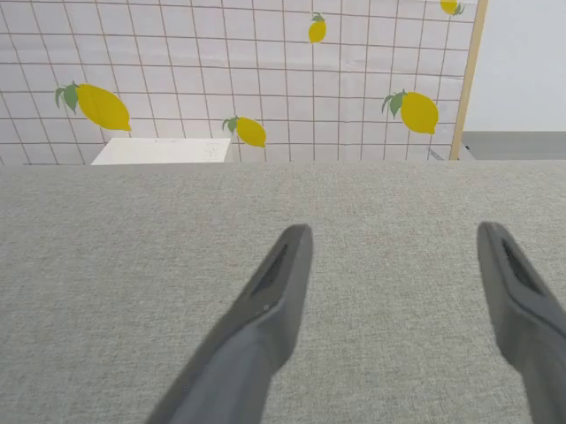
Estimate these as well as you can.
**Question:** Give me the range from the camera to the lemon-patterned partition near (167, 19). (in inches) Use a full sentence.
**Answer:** The lemon-patterned partition near (167, 19) appears at a camera distance of 30.7 in.

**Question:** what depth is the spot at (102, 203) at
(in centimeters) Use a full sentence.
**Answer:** Measured from the camera, the spot at (102, 203) is 33.6 cm away.

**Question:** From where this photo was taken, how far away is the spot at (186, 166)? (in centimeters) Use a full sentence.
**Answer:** The distance from the camera to the spot at (186, 166) is 37.5 cm.

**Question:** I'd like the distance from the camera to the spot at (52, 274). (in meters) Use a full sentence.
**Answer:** The spot at (52, 274) lies at roughly 0.273 m from the camera.

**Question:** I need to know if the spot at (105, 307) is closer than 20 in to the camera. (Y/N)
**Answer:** Y

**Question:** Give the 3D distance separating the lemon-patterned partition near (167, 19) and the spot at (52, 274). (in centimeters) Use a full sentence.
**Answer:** In the real scene, the lemon-patterned partition near (167, 19) and the spot at (52, 274) are separated by 62.5 cm, point to point.

